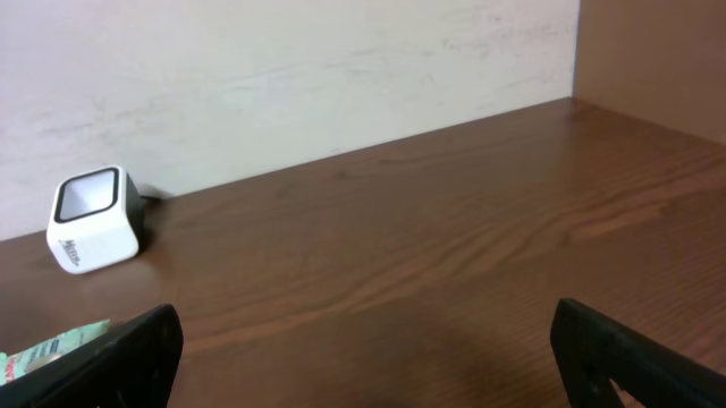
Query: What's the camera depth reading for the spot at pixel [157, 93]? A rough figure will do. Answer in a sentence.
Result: Looking through the camera, the spot at pixel [157, 93] is about 20 inches away.
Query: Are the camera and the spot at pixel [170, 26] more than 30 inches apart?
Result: no
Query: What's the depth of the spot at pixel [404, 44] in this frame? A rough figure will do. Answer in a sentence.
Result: The photo places the spot at pixel [404, 44] at a depth of 23 inches.
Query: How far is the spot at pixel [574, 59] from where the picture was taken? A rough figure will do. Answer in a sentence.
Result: The scene depth at the spot at pixel [574, 59] is 26 inches.
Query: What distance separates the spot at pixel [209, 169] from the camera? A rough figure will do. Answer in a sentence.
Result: In this image, the depth of the spot at pixel [209, 169] is roughly 23 inches.
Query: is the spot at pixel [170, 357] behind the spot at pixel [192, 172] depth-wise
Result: no
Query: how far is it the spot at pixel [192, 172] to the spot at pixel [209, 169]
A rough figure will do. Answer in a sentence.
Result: The distance separating the spot at pixel [192, 172] and the spot at pixel [209, 169] is roughly 1 inch.
